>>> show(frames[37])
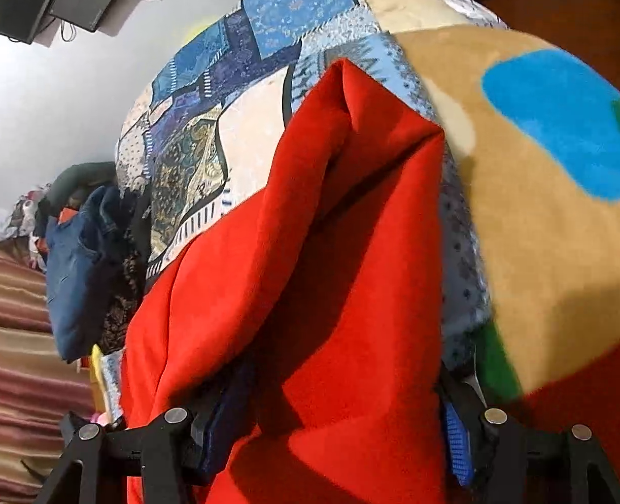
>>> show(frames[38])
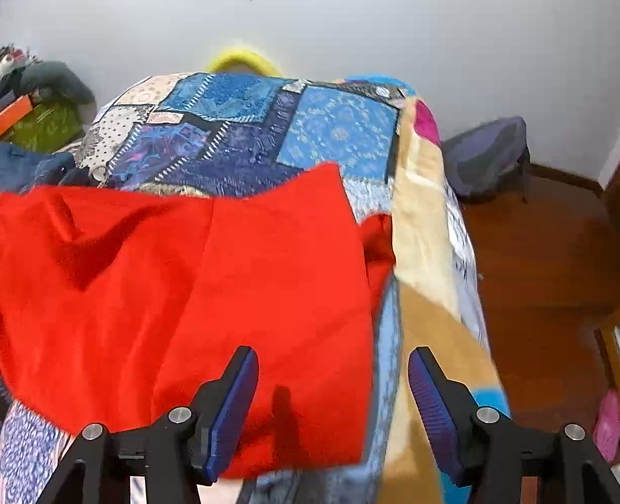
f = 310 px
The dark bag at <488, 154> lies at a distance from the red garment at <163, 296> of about 1.27 m.
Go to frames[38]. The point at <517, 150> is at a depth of 1.02 m.
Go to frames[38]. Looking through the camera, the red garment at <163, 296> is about 0.21 m away.
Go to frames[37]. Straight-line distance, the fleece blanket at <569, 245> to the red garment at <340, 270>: 0.09 m.
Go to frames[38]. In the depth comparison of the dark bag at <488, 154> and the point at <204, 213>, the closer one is the point at <204, 213>.
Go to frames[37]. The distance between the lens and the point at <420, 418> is 0.07 m.
